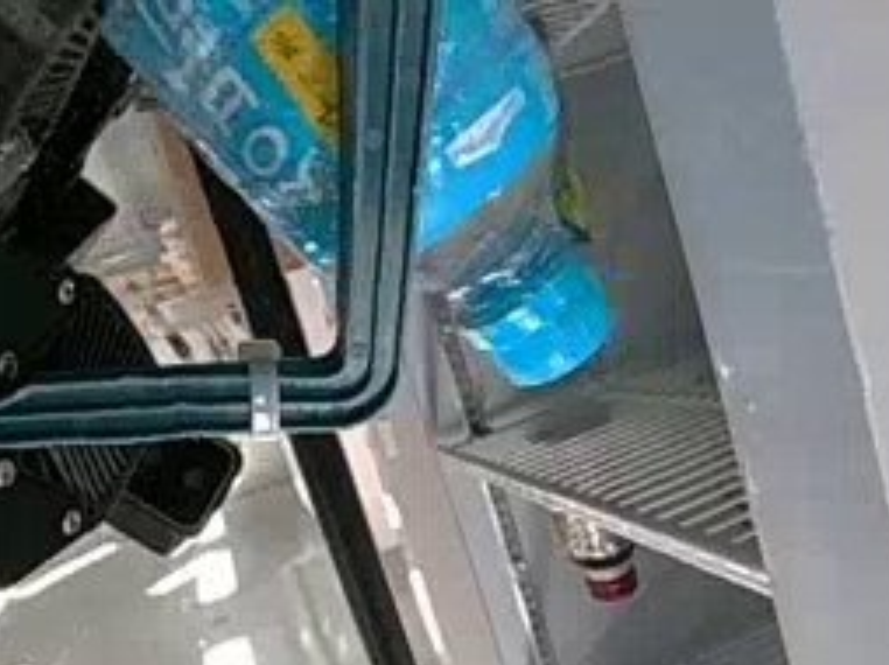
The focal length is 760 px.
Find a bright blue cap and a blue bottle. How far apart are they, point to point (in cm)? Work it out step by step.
Bright blue cap: at (547, 337), depth ≈ 16.9 cm
Blue bottle: at (239, 61), depth ≈ 12.4 cm
Offset in the image plane ≈ 7.2 cm
Depth offset = 16.9 - 12.4 = 4.5 cm
Total distance = sqrt(offset in the image plane^2 + depth offset^2) = sqrt(7.2^2 + 4.5^2) = 8.5 cm
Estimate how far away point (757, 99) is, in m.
0.144
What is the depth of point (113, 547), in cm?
73.3
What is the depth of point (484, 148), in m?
0.133
